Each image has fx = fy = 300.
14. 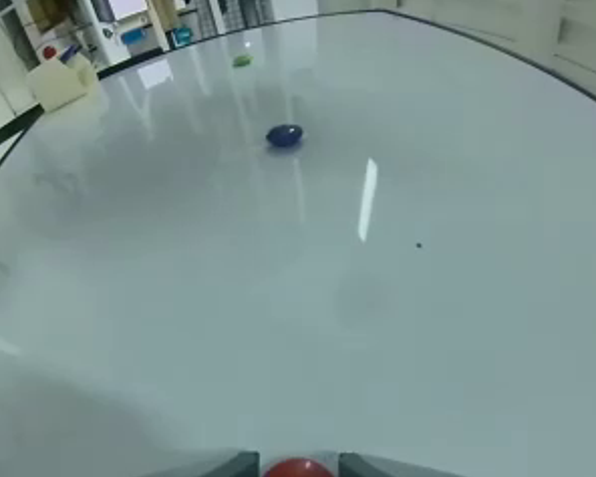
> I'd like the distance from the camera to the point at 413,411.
About 9.7 cm
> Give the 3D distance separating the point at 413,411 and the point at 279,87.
About 36.5 cm
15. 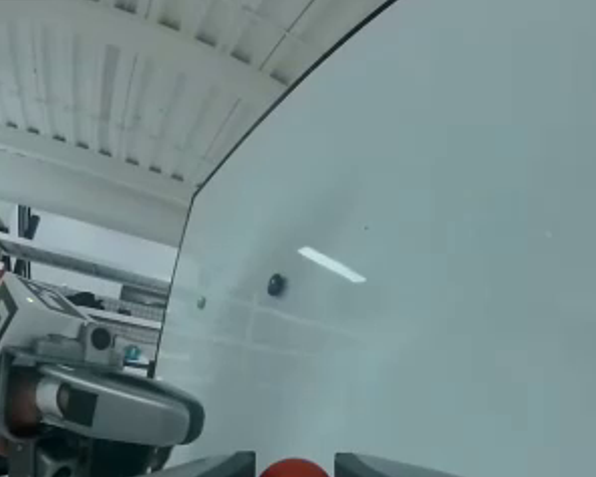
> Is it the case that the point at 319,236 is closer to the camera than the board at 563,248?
No
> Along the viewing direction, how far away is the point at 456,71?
About 26.3 cm
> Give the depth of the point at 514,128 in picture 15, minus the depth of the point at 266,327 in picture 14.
6.2 cm
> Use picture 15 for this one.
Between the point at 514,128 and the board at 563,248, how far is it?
About 10.0 cm
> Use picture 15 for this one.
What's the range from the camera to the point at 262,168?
About 58.5 cm
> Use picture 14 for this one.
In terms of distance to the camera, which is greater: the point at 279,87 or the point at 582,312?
The point at 279,87
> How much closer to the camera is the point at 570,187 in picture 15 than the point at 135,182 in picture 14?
10.2 cm
